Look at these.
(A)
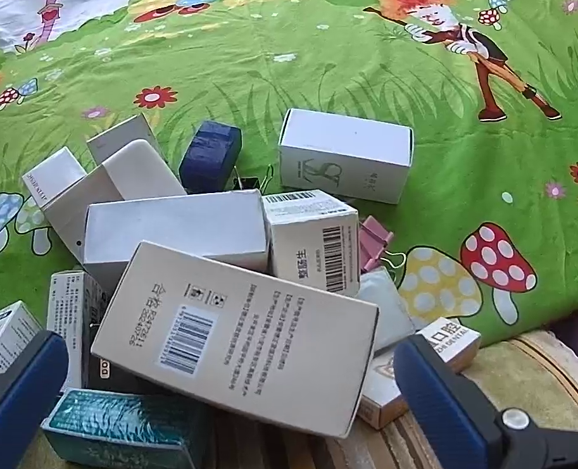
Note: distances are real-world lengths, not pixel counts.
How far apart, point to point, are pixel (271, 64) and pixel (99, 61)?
190 mm

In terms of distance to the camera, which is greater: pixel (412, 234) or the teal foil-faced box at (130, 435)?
pixel (412, 234)

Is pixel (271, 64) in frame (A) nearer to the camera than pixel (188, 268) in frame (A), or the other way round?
pixel (188, 268) in frame (A)

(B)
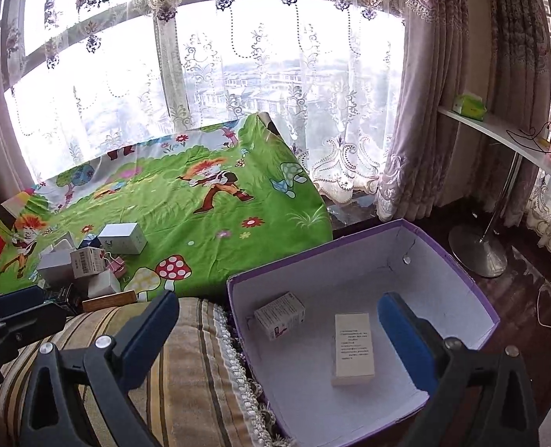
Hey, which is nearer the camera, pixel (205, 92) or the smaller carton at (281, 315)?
the smaller carton at (281, 315)

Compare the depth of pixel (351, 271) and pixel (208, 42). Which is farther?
pixel (208, 42)

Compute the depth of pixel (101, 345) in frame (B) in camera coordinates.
60 mm

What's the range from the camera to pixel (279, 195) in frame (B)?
440 mm

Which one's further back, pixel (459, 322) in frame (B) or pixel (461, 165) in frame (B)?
pixel (461, 165) in frame (B)

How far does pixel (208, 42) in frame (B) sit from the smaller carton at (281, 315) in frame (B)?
865 mm

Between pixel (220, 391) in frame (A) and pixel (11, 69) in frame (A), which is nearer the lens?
pixel (220, 391) in frame (A)

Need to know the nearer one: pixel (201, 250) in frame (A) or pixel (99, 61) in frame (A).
pixel (201, 250) in frame (A)

